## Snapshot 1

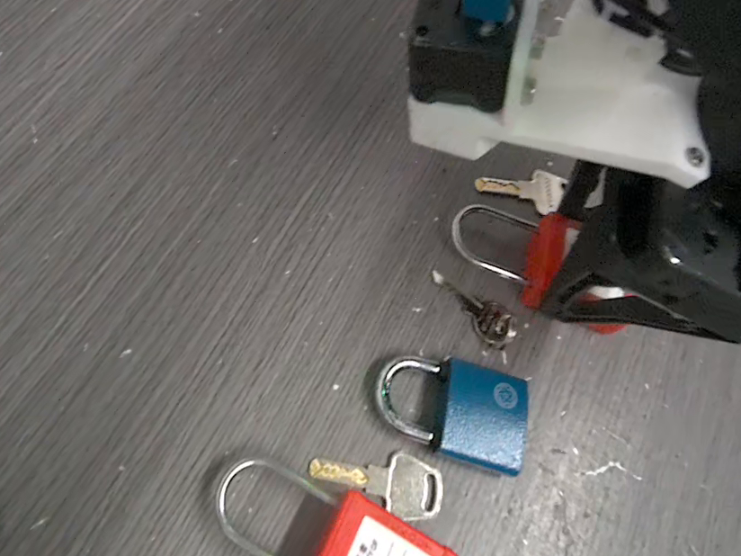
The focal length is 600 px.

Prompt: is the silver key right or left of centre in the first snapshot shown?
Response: right

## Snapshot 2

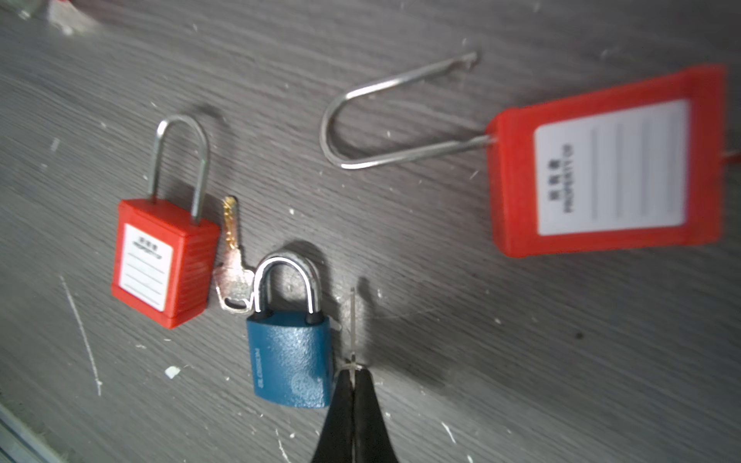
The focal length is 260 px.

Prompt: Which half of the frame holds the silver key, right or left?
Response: left

